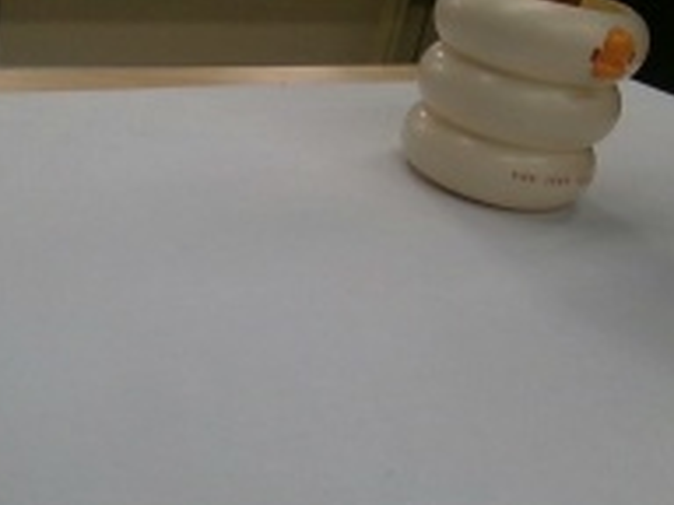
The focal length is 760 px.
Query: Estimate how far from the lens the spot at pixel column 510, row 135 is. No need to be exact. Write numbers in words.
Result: Thirty-eight centimetres.
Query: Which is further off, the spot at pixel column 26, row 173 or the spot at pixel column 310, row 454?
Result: The spot at pixel column 26, row 173.
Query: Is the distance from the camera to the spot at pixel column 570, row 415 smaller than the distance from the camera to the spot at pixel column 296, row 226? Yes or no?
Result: Yes.
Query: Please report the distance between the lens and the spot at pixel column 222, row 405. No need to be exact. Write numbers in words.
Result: Twenty-two centimetres.
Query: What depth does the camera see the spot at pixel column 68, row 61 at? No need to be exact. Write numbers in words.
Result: One hundred sixty-one centimetres.
